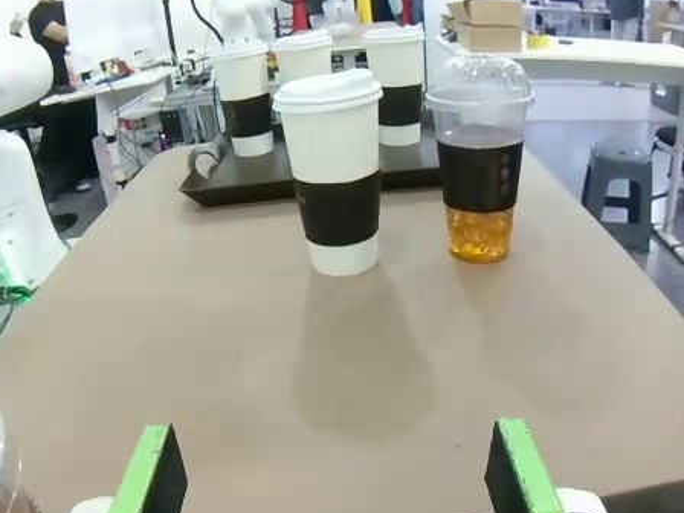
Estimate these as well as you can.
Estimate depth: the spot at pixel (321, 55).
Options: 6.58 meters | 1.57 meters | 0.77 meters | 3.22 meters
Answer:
0.77 meters
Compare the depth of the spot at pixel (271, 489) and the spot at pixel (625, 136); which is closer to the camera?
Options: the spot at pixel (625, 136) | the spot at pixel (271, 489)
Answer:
the spot at pixel (271, 489)
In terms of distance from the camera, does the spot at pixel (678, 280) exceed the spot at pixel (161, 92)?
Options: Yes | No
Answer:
No
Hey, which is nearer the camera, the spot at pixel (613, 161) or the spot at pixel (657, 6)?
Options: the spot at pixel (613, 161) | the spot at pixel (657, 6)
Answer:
the spot at pixel (613, 161)
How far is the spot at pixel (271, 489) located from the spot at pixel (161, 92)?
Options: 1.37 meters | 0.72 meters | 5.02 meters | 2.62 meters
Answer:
2.62 meters
